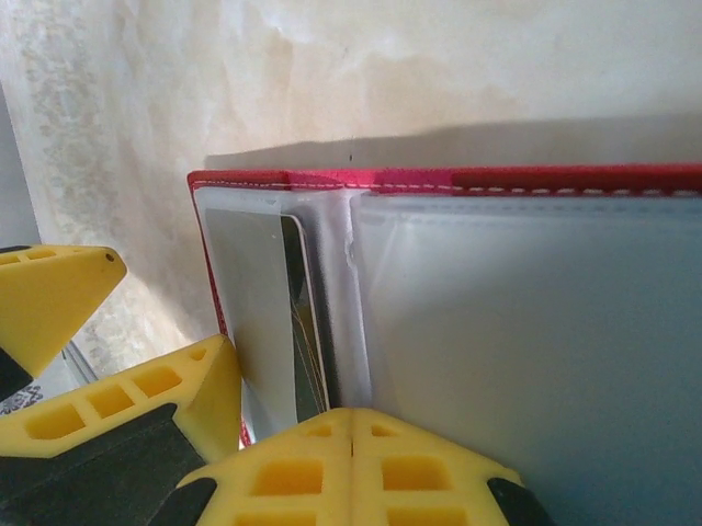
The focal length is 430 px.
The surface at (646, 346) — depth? ~54 millimetres.
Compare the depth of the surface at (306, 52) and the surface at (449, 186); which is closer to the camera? The surface at (449, 186).
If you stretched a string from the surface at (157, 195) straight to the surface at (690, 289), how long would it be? ~180 millimetres.
